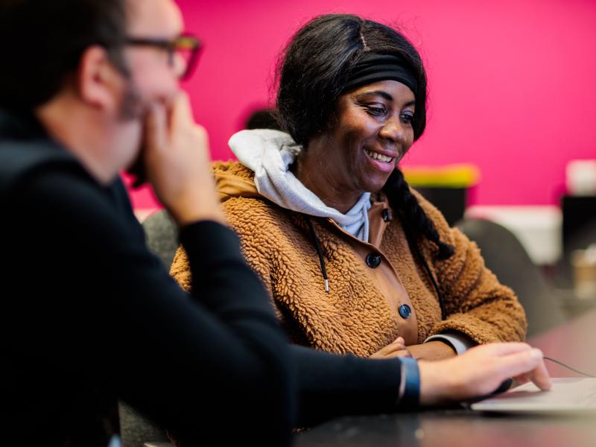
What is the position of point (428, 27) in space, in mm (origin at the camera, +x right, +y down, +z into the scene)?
(797, -1204, 4508)

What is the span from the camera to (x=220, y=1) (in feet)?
15.2

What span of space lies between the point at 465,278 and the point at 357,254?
0.32m

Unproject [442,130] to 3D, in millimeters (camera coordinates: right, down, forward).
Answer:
(893, -575, 4555)

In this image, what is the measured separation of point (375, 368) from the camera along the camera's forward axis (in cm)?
101

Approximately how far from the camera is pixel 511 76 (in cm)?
449

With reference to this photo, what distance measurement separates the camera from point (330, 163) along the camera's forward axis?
1571 mm

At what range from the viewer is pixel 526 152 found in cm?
453

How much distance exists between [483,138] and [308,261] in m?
3.33

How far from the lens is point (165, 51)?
2.62 feet

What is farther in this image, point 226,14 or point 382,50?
point 226,14

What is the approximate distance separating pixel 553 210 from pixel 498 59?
981 millimetres

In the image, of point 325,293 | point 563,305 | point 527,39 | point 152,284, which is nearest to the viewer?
point 152,284

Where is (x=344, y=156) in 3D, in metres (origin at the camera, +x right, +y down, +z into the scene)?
(0.10, -0.14, 1.56)

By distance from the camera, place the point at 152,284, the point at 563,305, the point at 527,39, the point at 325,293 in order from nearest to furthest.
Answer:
the point at 152,284 → the point at 325,293 → the point at 563,305 → the point at 527,39

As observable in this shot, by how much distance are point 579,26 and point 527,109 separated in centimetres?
59

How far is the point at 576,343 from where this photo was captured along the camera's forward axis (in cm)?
160

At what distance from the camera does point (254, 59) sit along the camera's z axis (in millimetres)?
4648

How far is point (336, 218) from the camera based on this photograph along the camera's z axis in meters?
1.52

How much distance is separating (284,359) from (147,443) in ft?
2.06

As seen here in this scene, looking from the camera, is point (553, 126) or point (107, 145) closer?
point (107, 145)

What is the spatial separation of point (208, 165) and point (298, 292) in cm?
53
